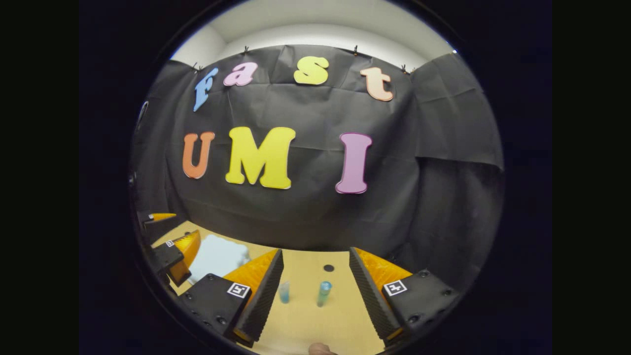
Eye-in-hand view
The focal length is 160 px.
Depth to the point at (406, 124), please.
75.3 cm
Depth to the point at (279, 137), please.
68.9 cm
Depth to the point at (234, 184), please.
72.2 cm
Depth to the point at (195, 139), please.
69.9 cm
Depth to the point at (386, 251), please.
81.1 cm
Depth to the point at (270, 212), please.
72.1 cm
